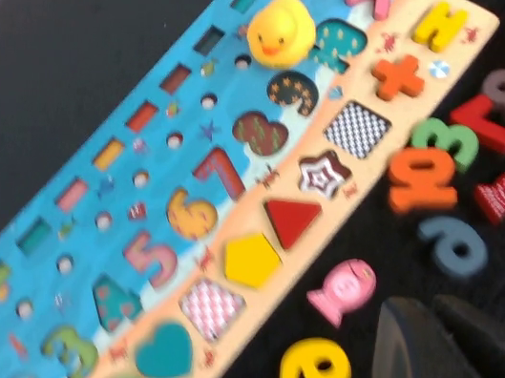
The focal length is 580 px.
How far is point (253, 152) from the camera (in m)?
0.397
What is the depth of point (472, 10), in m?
0.410
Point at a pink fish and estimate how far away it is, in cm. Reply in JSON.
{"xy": [348, 286], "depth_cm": 34.7}
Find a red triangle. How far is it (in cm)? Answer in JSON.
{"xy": [289, 216], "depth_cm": 37.2}
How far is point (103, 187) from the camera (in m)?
0.406
